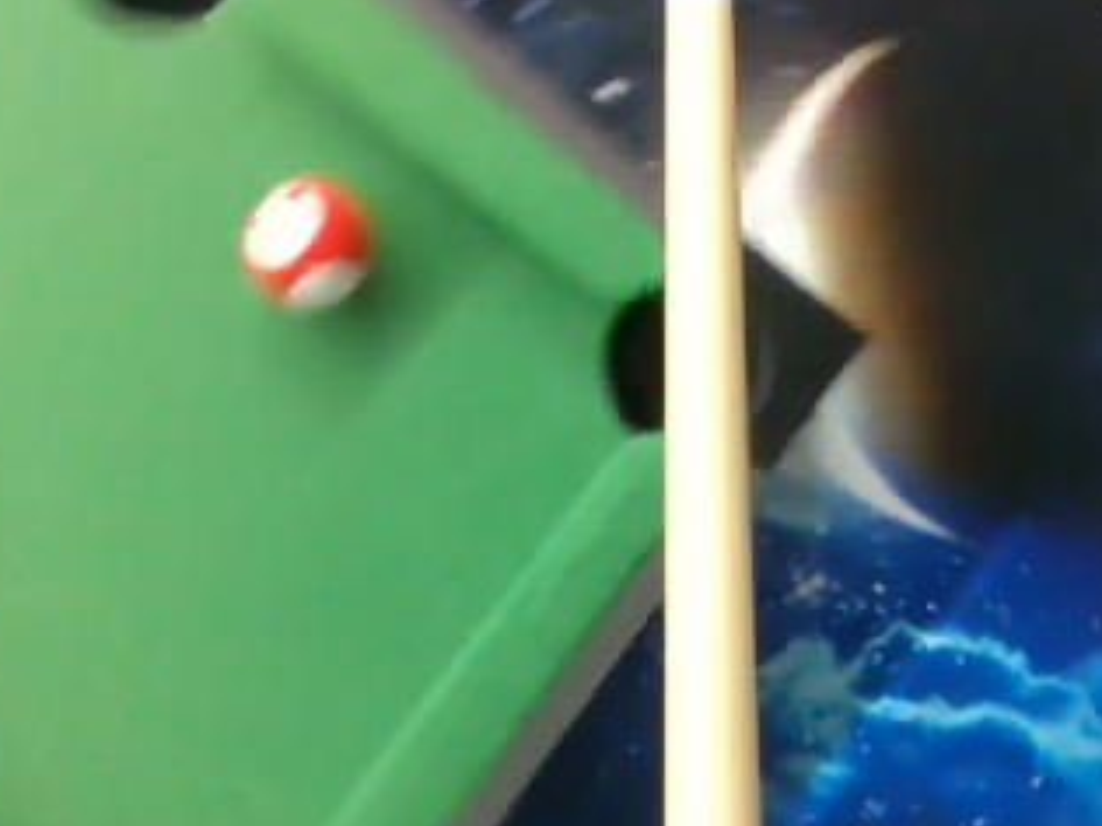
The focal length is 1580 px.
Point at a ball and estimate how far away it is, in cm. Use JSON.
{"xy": [306, 236], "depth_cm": 31.8}
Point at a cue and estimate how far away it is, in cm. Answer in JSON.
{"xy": [711, 736], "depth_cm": 16.9}
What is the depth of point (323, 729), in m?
0.340
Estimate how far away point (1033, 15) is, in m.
0.428
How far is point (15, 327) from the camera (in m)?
0.332
